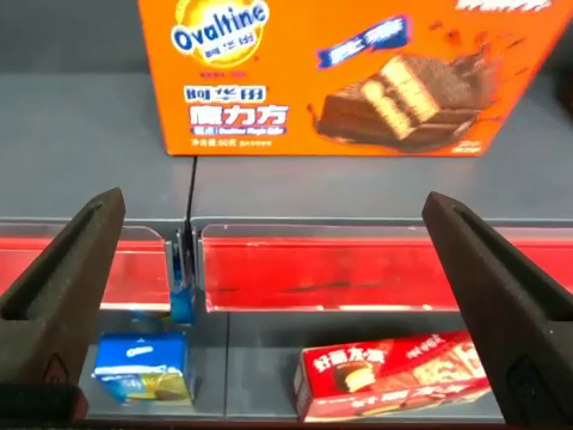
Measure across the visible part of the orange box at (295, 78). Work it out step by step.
Physical size ~ 19.2 cm
Opposite edges: (152, 78), (531, 78)
Apparent size = 531 - 152 = 379 px
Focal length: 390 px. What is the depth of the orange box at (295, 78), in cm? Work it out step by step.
Depth = focal length * physical size / apparent size = 390 * 19.2 / 379 = 19.8 cm
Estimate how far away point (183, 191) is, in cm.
20.5
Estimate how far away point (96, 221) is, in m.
0.104
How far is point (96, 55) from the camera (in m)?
0.274
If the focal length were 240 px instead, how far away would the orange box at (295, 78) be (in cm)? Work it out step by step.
Depth = focal length * physical size / apparent size = 240 * 19.2 / 379 = 12.2 cm
